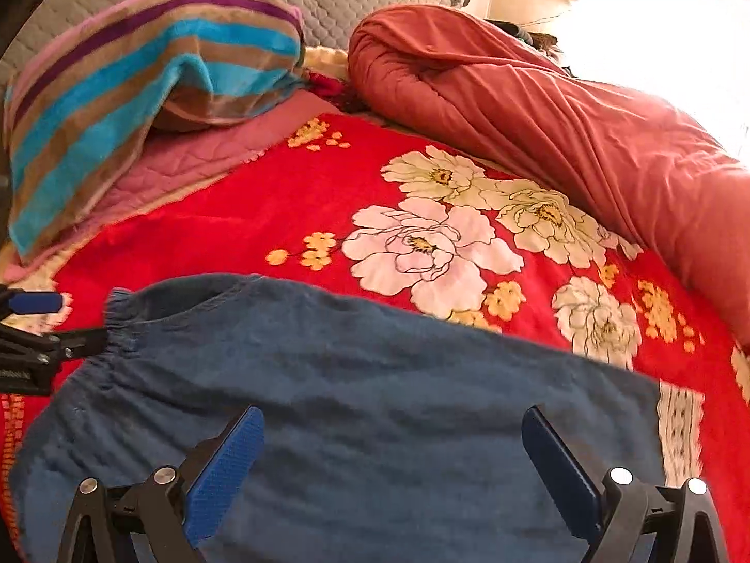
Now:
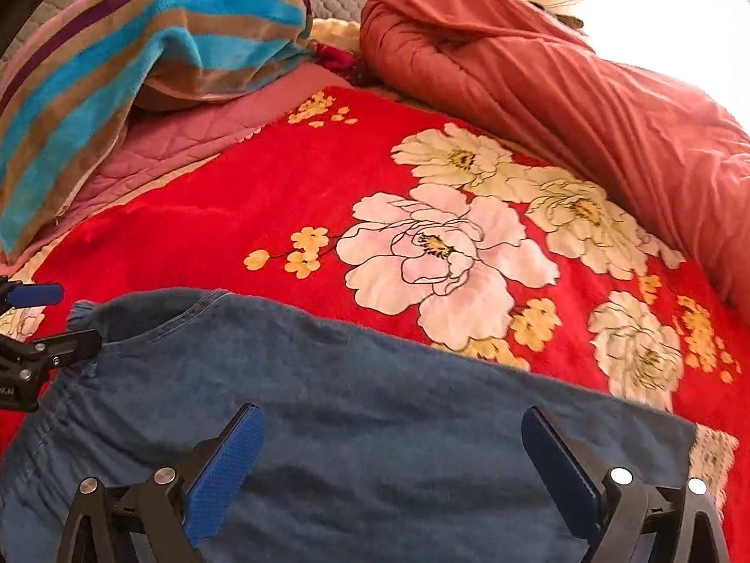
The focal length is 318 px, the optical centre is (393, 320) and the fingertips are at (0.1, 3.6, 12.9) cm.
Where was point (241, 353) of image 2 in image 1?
[276, 320]
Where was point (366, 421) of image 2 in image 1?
[377, 365]
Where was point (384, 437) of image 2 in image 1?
[389, 385]
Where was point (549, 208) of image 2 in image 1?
[517, 214]
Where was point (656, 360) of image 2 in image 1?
[614, 328]
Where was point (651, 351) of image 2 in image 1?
[609, 322]
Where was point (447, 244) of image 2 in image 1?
[430, 244]
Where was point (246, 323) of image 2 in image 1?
[280, 297]
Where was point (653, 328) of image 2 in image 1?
[610, 305]
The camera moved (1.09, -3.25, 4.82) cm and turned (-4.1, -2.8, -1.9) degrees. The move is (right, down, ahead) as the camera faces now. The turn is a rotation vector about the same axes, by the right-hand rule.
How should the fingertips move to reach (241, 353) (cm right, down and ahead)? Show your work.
In image 1: (276, 320)
Lens distortion: small
With the camera's turn undone = (276, 320) rotated by (4.1, 2.8, 1.9) degrees = (293, 294)
Disparity in y = 294 - 353 = -59 px
Pixels from centre = 294 - 320 = -26 px
Depth = (focal length * move down - pixels from centre * move ahead) / disparity = (318 * (-3.25) - (-26) * 4.82) / (-59) = (-1033.5 - (-125.32)) / (-59) = -908.18 / (-59) = 15.4 cm
Right of the camera ≈ -8.1 cm
Down from the camera ≈ 1.7 cm
Offset = (right, down, depth) - fingertips = (-8.1, 1.7, 15.4) - (0.1, 3.6, 12.9) = (-8.2, -1.9, 2.5) cm
If I closed now, would that point be between the fingertips? no
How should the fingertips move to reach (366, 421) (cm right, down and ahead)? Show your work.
In image 1: (377, 365)
Lens distortion: small
With the camera's turn undone = (377, 365) rotated by (4.1, 2.8, 1.9) degrees = (392, 342)
Disparity in y = 342 - 421 = -79 px
Pixels from centre = 342 - 320 = 22 px
Depth = (focal length * move down - pixels from centre * move ahead) / disparity = (318 * (-3.25) - 22 * 4.82) / (-79) = (-1033.5 - 106.04) / (-79) = -1139.54 / (-79) = 14.4 cm
Right of the camera = (x - centre x) * depth / focal length = (366 - 393) * 14.4 / 318 = -1.2 cm
Down from the camera = (y - centre y) * depth / focal length = (421 - 320) * 14.4 / 318 = 4.6 cm
Offset = (right, down, depth) - fingertips = (-1.2, 4.6, 14.4) - (0.1, 3.6, 12.9) = (-1.3, 1.0, 1.5) cm
If I closed now, would that point be between the fingertips? maybe
